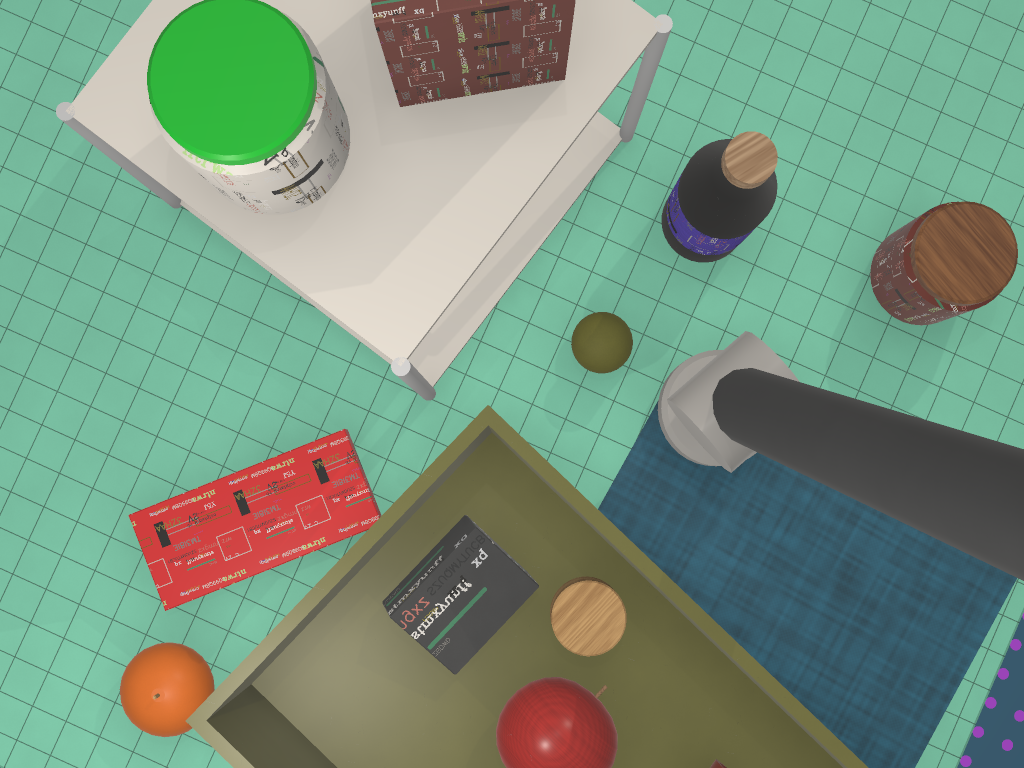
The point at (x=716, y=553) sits 114 cm from the camera.
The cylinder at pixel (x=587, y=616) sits 109 cm from the camera.
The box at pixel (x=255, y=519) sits 112 cm from the camera.
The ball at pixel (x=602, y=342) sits 111 cm from the camera.
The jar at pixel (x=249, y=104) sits 73 cm from the camera.
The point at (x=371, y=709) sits 113 cm from the camera.
